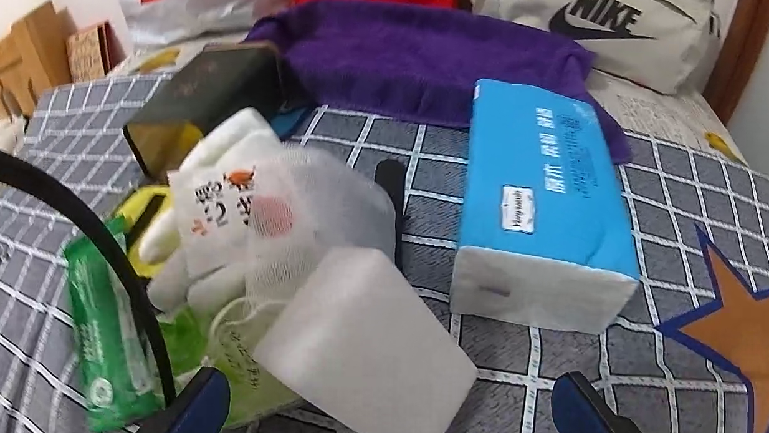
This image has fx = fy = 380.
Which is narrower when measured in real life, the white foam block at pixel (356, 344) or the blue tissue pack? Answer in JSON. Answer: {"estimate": "white foam block"}
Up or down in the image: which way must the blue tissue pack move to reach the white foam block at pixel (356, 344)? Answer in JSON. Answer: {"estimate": "down"}
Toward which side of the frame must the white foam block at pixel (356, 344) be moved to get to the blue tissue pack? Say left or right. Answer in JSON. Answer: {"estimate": "right"}
